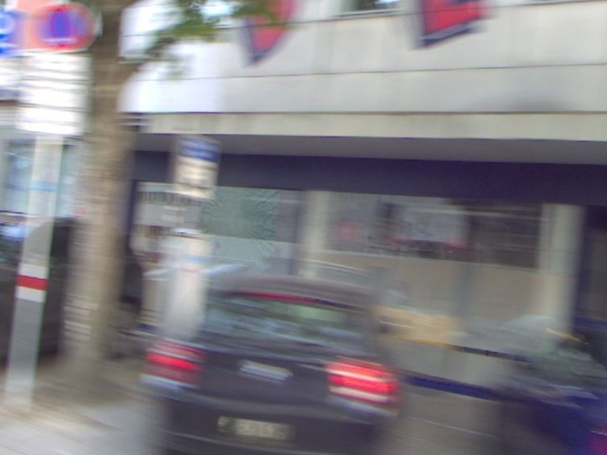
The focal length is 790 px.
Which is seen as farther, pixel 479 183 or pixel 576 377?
pixel 479 183

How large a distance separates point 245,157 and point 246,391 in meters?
8.06

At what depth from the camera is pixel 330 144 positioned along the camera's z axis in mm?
10650

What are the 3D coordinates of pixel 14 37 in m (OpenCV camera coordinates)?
(-2.52, -1.58, 7.20)

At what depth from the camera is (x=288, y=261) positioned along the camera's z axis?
40.5 ft

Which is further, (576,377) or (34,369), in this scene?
(34,369)

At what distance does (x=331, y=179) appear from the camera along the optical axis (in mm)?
11927

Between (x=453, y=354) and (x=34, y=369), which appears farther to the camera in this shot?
(x=453, y=354)

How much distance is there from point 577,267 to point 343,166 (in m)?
3.76

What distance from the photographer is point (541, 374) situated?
18.9ft

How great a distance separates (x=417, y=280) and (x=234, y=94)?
4440 millimetres

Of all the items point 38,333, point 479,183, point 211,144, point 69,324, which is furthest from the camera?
point 211,144

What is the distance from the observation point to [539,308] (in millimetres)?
10044

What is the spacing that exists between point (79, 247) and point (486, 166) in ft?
18.1

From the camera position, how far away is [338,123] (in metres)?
10.1

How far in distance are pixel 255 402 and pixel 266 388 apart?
0.12m

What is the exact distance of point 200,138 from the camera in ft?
33.3

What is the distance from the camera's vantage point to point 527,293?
10.1 m

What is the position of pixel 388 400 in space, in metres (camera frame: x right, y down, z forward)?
(0.57, 1.11, 5.18)

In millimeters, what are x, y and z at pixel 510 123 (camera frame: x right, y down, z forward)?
(2300, -1106, 8801)

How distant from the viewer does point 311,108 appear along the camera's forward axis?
12277 millimetres

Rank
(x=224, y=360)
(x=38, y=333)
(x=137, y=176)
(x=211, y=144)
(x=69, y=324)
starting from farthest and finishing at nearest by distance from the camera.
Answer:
(x=137, y=176) > (x=211, y=144) > (x=38, y=333) > (x=69, y=324) > (x=224, y=360)

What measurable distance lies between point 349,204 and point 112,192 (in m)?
6.60
